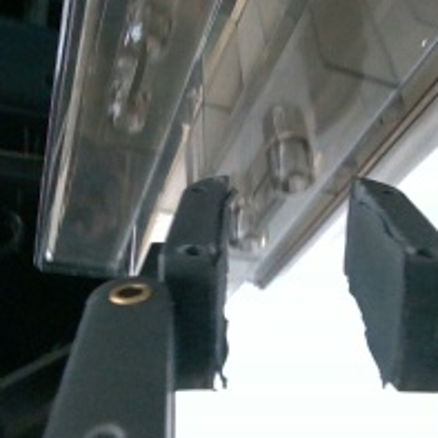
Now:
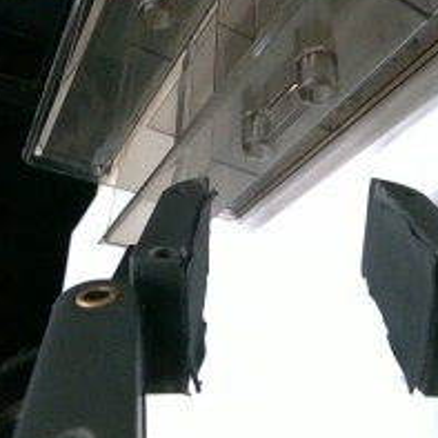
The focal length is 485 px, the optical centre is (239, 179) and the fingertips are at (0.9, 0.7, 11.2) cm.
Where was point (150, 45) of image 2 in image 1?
[133, 144]
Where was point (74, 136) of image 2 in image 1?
[82, 233]
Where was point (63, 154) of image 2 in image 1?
[74, 253]
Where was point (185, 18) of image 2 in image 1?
[163, 109]
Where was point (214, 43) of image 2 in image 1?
[202, 124]
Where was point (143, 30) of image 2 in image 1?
[121, 130]
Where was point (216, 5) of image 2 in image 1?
[199, 86]
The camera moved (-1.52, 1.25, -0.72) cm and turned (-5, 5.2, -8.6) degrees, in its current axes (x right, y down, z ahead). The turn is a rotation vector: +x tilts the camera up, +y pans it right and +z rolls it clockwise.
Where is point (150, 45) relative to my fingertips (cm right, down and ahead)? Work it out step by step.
In image 1: (133, 144)
Lens distortion: small
With the camera's turn undone = (133, 144) rotated by (5, -5.2, 8.6) degrees = (94, 80)
Parallax in x = 94 - 150 = -56 px
Pixels from centre = 94 - 239 = -145 px
Depth = (focal length × move right - pixels from centre × move ahead) / parallax = (485 × (-1.52) - (-145) × (-0.72)) / (-56) = (-737.2 - 104.4) / (-56) = -841.6 / (-56) = 15.0 cm
Right of the camera = (x - centre x) × depth / focal length = (150 - 239) × 15.0 / 485 = -2.8 cm
Down from the camera = (y - centre y) × depth / focal length = (45 - 179) × 15.0 / 485 = -4.1 cm
Offset = (right, down, depth) - fingertips = (-2.8, -4.1, 15.0) - (0.9, 0.7, 11.2) = (-3.7, -4.8, 3.8) cm
Would closing now pinch that exact spot? no
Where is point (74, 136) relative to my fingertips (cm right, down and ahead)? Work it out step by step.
In image 1: (82, 233)
Lens distortion: small
With the camera's turn undone = (82, 233) rotated by (5, -5.2, 8.6) degrees = (29, 164)
Parallax in x = 29 - 74 = -45 px
Pixels from centre = 29 - 239 = -210 px
Depth = (focal length × move right - pixels from centre × move ahead) / parallax = (485 × (-1.52) - (-210) × (-0.72)) / (-45) = (-737.2 - 151.2) / (-45) = -888.4 / (-45) = 19.7 cm
Right of the camera = (x - centre x) × depth / focal length = (74 - 239) × 19.7 / 485 = -6.7 cm
Down from the camera = (y - centre y) × depth / focal length = (136 - 179) × 19.7 / 485 = -1.7 cm
Offset = (right, down, depth) - fingertips = (-6.7, -1.7, 19.7) - (0.9, 0.7, 11.2) = (-7.6, -2.4, 8.5) cm
Would closing now pinch that exact spot? no
